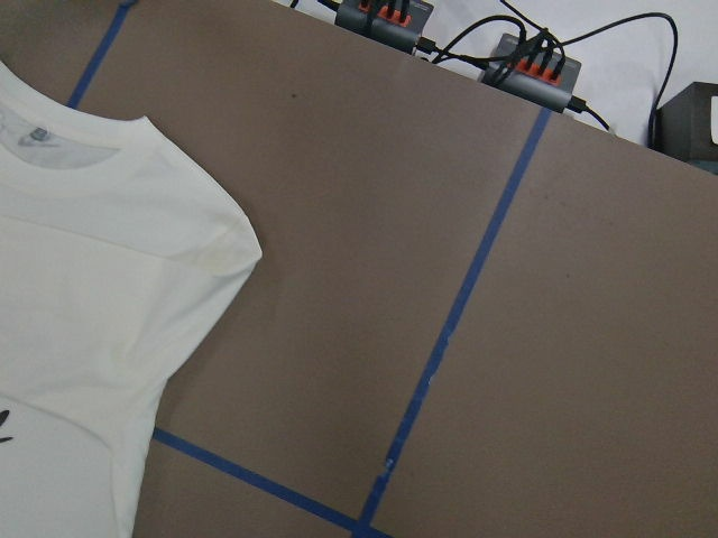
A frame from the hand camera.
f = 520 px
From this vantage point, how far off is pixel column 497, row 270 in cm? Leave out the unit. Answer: 45.2
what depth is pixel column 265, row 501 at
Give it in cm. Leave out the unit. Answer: 43.0
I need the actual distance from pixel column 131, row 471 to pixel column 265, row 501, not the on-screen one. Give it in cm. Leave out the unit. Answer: 11.2
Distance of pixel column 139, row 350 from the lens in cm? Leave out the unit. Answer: 44.6
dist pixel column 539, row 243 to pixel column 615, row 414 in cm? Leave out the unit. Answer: 15.6
